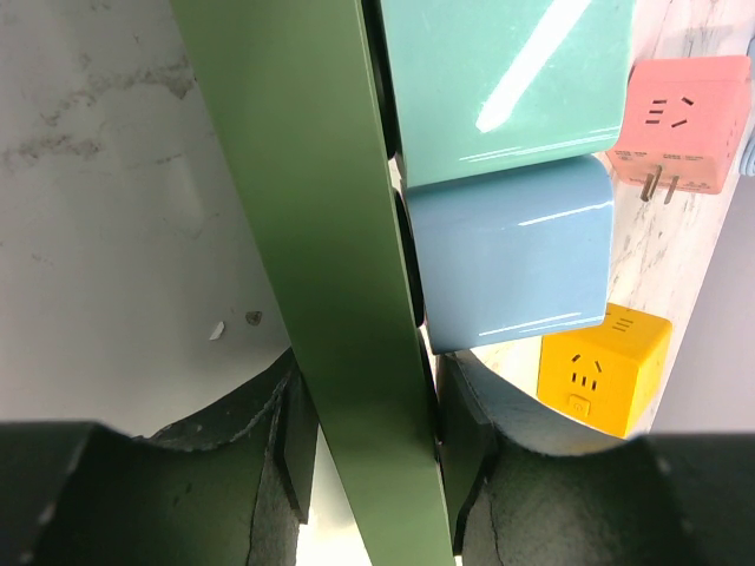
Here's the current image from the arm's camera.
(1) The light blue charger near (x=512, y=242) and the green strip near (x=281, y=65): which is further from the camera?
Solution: the light blue charger
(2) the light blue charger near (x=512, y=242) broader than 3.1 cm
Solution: yes
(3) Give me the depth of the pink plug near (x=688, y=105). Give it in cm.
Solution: about 26.9 cm
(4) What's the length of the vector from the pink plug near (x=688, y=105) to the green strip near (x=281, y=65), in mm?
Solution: about 284 mm
